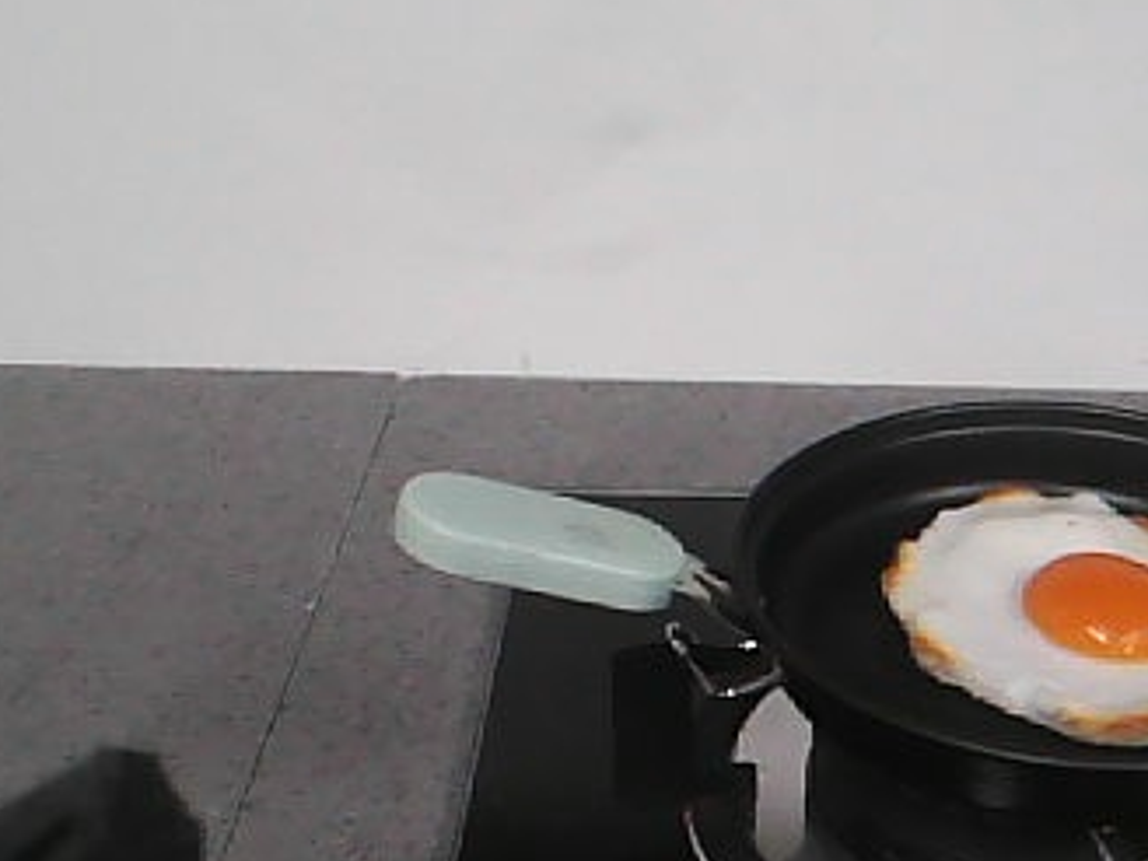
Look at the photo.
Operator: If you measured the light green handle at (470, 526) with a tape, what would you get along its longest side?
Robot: Around 0.064 metres.
